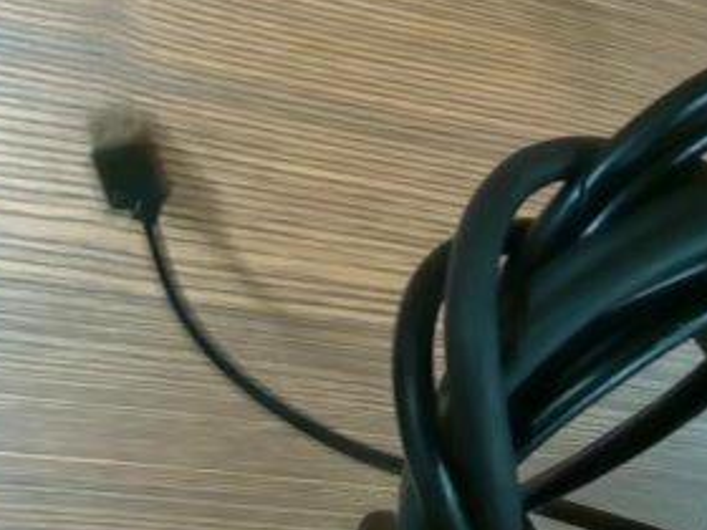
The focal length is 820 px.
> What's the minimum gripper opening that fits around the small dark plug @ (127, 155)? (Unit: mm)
16 millimetres
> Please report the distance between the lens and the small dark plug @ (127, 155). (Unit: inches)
8.3 inches
